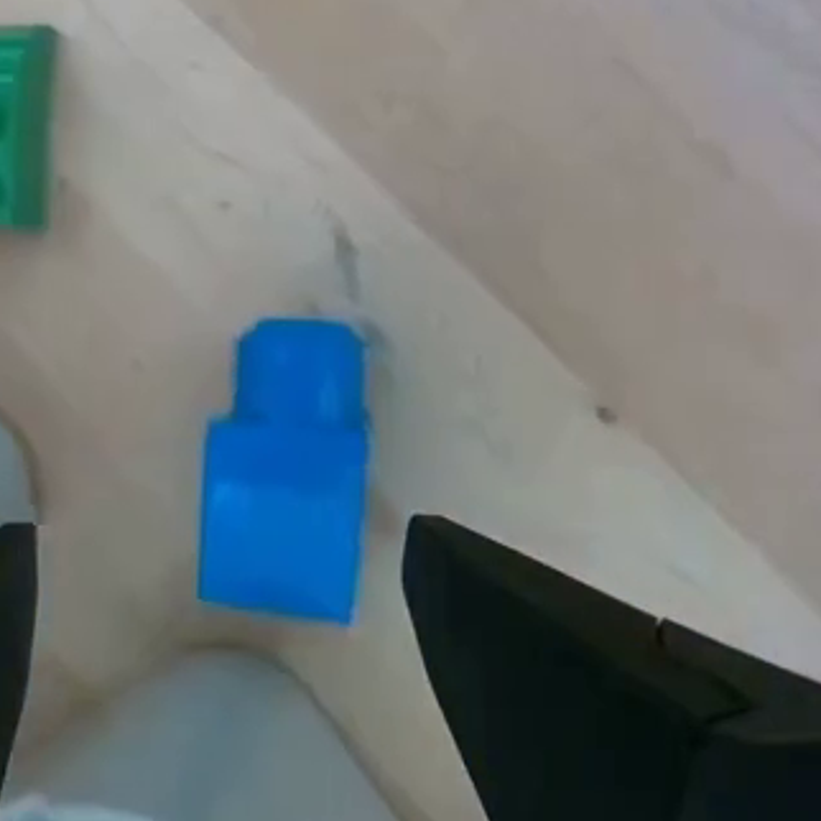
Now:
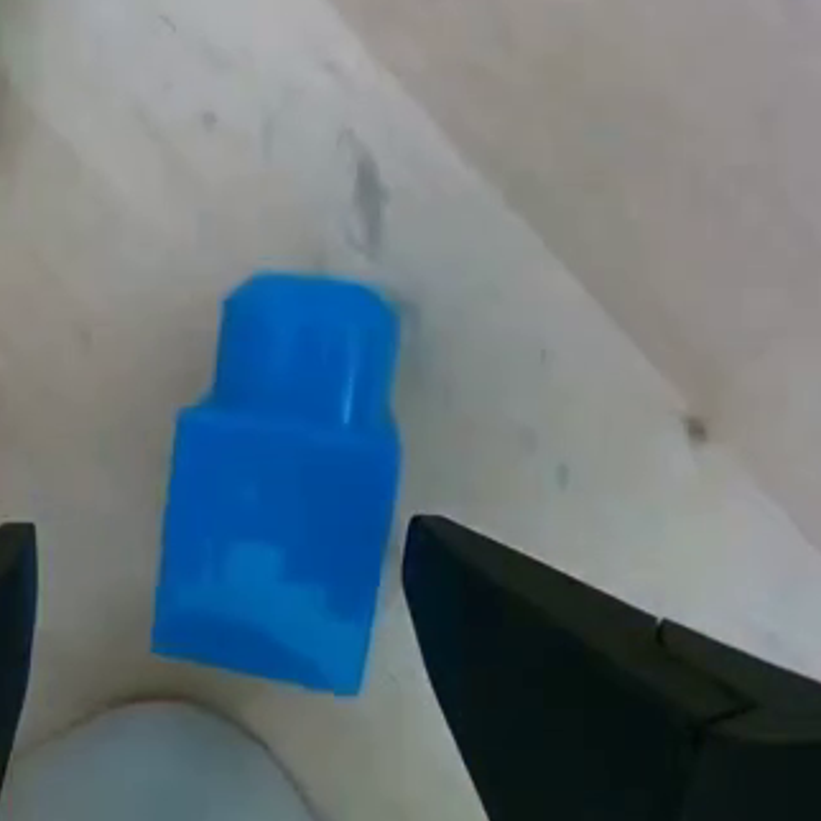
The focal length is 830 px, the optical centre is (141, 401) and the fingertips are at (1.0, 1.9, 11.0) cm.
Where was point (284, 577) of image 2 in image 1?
[292, 539]
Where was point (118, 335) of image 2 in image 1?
[161, 364]
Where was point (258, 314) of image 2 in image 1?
[263, 350]
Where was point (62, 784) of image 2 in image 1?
[141, 719]
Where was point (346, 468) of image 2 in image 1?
[328, 456]
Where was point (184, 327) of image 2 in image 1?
[209, 358]
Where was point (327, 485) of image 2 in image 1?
[315, 470]
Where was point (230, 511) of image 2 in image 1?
[250, 494]
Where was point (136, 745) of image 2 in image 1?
[194, 685]
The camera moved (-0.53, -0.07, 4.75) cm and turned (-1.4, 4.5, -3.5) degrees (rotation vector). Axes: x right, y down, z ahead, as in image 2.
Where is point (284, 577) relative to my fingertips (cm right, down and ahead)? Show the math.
In image 1: (292, 539)
Lens distortion: small
With the camera's turn undone = (292, 539) rotated by (1.4, -4.5, 3.5) degrees = (217, 524)
Disparity in x = 217 - 284 = -67 px
Pixels from centre = 217 - 141 = 76 px
Depth = (focal length * move right - pixels from centre * move ahead) / disparity = (830 * (-0.53) - 76 * 4.75) / (-67) = (-439.9 - 361) / (-67) = -800.9 / (-67) = 12.0 cm
Right of the camera = (x - centre x) * depth / focal length = (284 - 141) * 12.0 / 830 = 2.1 cm
Down from the camera = (y - centre y) * depth / focal length = (577 - 401) * 12.0 / 830 = 2.5 cm
From the fingertips = (right, down, depth) - fingertips = (2.1, 2.5, 12.0) - (1.0, 1.9, 11.0) = (1.1, 0.6, 1.0) cm
Is that point where the fingertips would close? maybe
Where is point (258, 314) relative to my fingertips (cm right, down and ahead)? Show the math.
In image 1: (263, 350)
Lens distortion: small
With the camera's turn undone = (263, 350) rotated by (1.4, -4.5, 3.5) degrees = (201, 336)
Disparity in x = 201 - 258 = -57 px
Pixels from centre = 201 - 141 = 60 px
Depth = (focal length * move right - pixels from centre * move ahead) / disparity = (830 * (-0.53) - 60 * 4.75) / (-57) = (-439.9 - 285) / (-57) = -724.9 / (-57) = 12.7 cm
Right of the camera = (x - centre x) * depth / focal length = (258 - 141) * 12.7 / 830 = 1.8 cm
Down from the camera = (y - centre y) * depth / focal length = (314 - 401) * 12.7 / 830 = -1.3 cm
From the fingertips = (right, down, depth) - fingertips = (1.8, -1.3, 12.7) - (1.0, 1.9, 11.0) = (0.8, -3.2, 1.7) cm
Is that point where the fingertips would close? no
